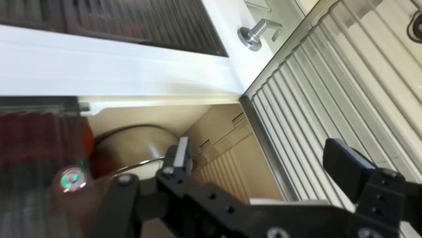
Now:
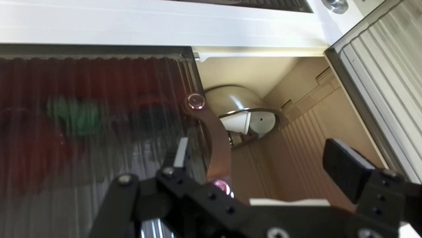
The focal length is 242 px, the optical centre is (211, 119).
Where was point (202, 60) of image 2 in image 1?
[95, 112]
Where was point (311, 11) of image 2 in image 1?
[226, 55]
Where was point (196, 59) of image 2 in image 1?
[84, 113]
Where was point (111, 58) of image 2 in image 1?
out of view
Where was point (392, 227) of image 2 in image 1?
on the gripper
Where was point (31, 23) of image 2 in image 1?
out of view
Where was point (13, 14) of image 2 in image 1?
out of view
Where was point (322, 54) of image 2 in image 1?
[236, 101]
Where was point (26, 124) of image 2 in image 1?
out of view
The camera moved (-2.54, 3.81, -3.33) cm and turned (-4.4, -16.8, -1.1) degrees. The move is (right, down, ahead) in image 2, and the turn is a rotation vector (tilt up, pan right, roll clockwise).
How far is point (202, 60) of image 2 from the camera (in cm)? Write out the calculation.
Match in image 1: (95, 112)
Lens distortion: small
With the camera's turn undone = (95, 112) rotated by (4.4, 16.8, 1.1) degrees = (173, 93)
Disparity in y = 93 - 60 = 33 px
Pixels from centre = 93 - 119 = -26 px
Depth = (focal length * move down - pixels from centre * move ahead) / disparity = (242 * 3.81 - (-26) * (-3.33)) / 33 = (922.02 - 86.58) / 33 = 835.44 / 33 = 25.3 cm
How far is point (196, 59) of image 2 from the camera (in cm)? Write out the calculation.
Match in image 1: (84, 113)
Lens distortion: small
With the camera's turn undone = (84, 113) rotated by (4.4, 16.8, 1.1) degrees = (164, 94)
Disparity in y = 94 - 59 = 35 px
Pixels from centre = 94 - 119 = -25 px
Depth = (focal length * move down - pixels from centre * move ahead) / disparity = (242 * 3.81 - (-25) * (-3.33)) / 35 = (922.02 - 83.25) / 35 = 838.77 / 35 = 24.0 cm
